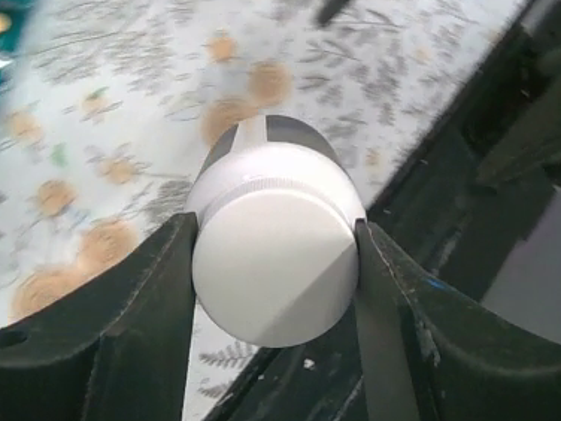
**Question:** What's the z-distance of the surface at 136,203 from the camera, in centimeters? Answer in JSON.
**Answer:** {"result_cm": 34.0}

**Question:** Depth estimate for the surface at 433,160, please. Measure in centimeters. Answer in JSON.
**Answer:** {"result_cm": 45.4}

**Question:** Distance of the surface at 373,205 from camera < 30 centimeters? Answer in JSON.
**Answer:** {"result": false}

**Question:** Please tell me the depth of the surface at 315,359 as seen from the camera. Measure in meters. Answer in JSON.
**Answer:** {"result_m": 0.400}

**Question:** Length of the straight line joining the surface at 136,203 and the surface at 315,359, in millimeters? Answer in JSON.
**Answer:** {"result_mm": 160}

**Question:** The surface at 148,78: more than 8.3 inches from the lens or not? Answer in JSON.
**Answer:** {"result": true}

